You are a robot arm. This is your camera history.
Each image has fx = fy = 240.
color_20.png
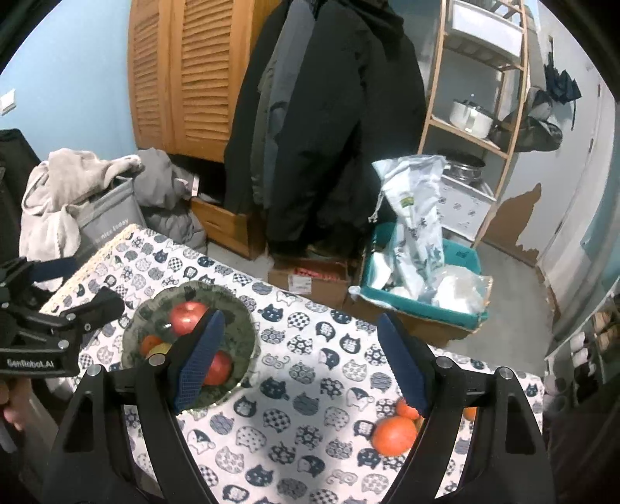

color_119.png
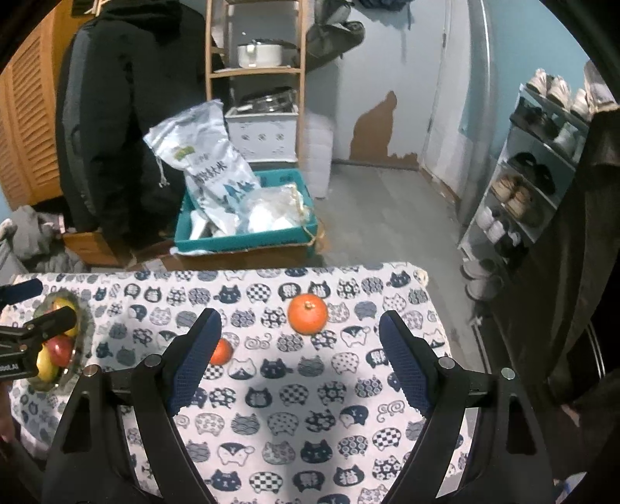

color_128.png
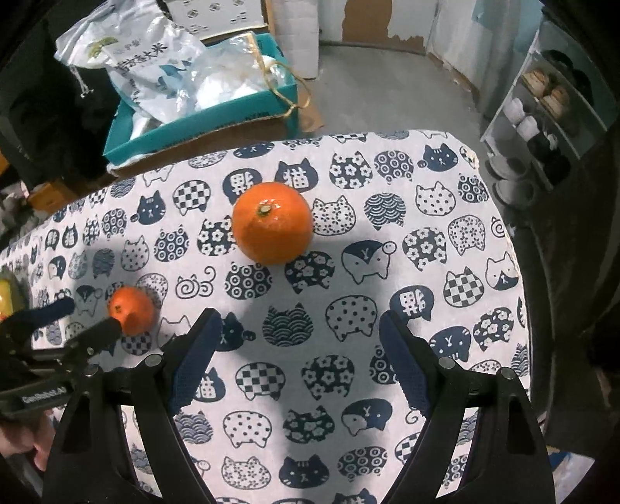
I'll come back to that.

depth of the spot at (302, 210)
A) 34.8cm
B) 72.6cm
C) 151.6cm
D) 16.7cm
D) 16.7cm
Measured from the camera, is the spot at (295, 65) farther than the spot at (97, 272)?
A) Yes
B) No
A) Yes
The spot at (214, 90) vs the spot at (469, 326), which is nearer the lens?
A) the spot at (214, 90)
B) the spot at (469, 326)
B) the spot at (469, 326)
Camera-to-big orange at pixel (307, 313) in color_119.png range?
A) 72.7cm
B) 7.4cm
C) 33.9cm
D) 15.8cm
C) 33.9cm
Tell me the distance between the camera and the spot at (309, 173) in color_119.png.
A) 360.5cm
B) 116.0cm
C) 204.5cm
B) 116.0cm
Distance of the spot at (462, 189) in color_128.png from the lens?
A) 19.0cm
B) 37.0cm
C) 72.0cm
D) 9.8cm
A) 19.0cm
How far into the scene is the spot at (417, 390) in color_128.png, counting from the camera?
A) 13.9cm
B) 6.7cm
B) 6.7cm
